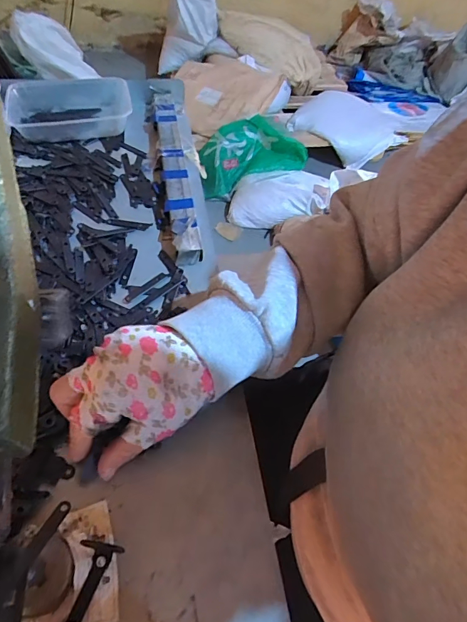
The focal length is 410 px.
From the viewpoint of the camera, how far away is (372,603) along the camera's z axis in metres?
0.287

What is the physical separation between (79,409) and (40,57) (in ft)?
6.005

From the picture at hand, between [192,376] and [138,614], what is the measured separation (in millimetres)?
149

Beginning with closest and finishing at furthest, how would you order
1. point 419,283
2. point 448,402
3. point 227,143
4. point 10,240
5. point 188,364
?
point 10,240 → point 448,402 → point 419,283 → point 188,364 → point 227,143

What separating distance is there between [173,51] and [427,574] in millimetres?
2444

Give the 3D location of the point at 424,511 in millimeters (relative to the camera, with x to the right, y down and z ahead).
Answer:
(105, 109, 237)

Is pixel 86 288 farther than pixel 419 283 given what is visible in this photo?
Yes

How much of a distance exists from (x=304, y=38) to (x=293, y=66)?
0.298 meters

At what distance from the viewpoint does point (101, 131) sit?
556 mm

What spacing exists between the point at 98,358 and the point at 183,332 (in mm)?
61

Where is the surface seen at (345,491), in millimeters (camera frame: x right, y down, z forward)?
(82, 132, 314)

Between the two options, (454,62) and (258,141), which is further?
(454,62)

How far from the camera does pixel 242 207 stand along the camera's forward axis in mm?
1575

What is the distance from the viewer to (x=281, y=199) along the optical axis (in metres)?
1.541

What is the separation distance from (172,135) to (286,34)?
1911mm

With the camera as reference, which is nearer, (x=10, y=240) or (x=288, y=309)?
(x=10, y=240)

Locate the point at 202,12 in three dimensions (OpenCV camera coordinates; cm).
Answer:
(-16.0, -151.8, 194.4)

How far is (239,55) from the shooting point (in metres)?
1.982

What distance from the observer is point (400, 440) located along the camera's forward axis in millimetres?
252

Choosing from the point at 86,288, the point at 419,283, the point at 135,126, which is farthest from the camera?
the point at 135,126

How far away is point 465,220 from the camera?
8.89 inches

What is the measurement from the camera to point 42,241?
423 millimetres

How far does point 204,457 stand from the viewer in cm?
32.6
